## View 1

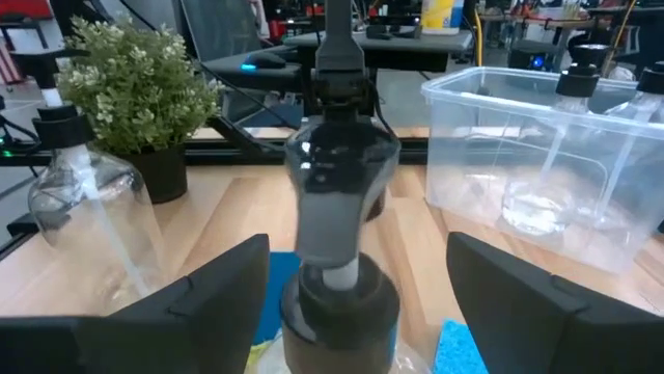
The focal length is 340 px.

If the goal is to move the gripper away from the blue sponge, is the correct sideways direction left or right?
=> left
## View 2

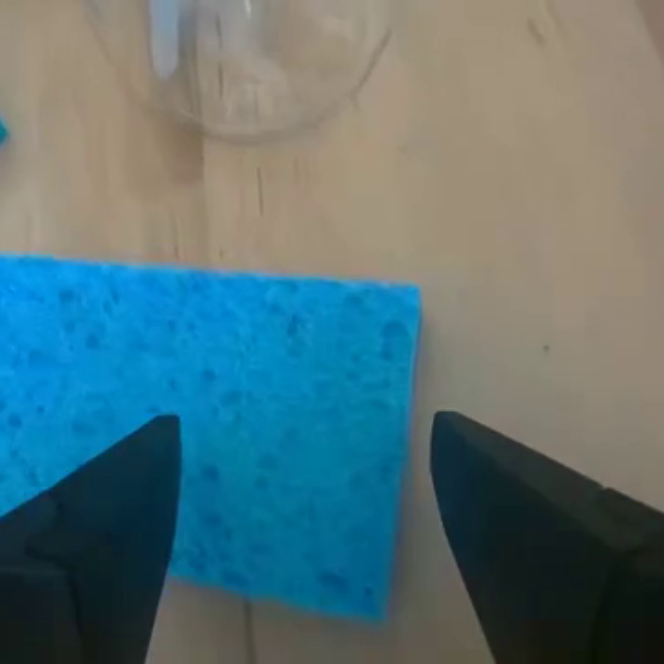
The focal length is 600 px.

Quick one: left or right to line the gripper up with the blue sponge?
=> left
